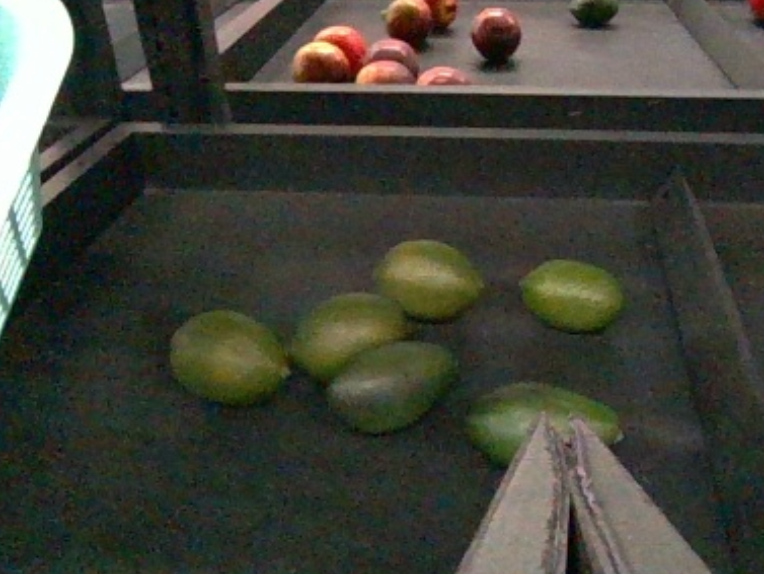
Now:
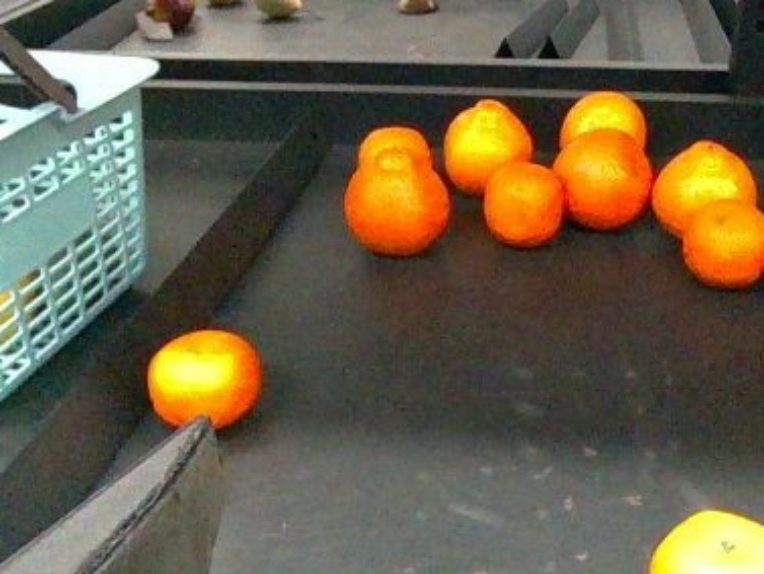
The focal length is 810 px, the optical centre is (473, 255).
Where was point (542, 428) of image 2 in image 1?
hidden
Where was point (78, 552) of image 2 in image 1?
on the gripper
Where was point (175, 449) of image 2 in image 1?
on the gripper
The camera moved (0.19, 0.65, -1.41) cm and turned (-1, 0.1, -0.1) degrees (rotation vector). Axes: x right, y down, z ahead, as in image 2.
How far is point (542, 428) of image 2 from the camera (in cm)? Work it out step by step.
In image 1: hidden, so can't triangulate
Depth by eye ≈ 58.7 cm
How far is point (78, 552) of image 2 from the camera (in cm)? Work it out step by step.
In image 1: it moves with the camera, so can't triangulate
Depth by eye ≈ 7.5 cm
